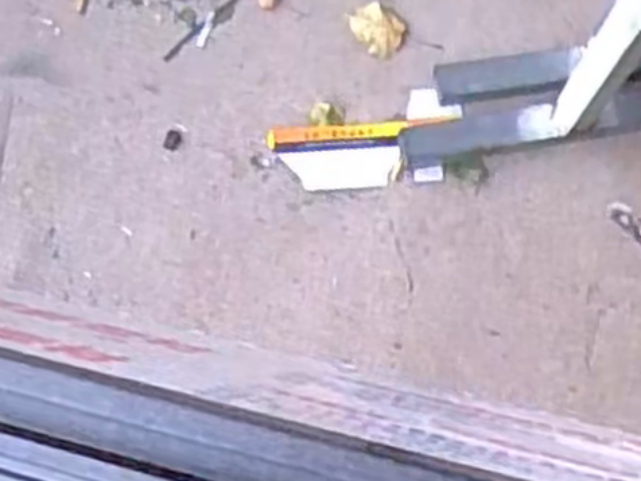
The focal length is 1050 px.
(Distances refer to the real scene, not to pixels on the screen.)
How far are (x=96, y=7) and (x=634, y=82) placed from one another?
0.84 meters

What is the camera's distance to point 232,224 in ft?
5.05

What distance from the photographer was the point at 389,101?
1.58 m

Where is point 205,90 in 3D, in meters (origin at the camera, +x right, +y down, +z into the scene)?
(-0.174, -0.227, 1.580)

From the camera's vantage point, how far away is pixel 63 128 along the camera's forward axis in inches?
61.33

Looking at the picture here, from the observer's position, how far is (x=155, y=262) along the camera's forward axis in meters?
1.52

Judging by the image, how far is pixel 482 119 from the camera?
153.9 cm

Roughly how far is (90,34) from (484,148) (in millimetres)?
627

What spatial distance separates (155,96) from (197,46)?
104mm

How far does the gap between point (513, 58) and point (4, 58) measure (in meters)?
0.78

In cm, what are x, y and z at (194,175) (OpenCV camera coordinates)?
(-18.5, -9.6, 154.8)

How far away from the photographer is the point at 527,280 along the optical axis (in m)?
1.51

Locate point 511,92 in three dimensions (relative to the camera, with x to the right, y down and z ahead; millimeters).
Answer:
(287, -223, 1549)

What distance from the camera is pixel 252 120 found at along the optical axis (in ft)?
5.14

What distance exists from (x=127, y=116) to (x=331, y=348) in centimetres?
46.0

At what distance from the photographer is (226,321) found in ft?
4.89

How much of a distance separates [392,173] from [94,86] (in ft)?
1.53

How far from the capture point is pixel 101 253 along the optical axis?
4.979 ft
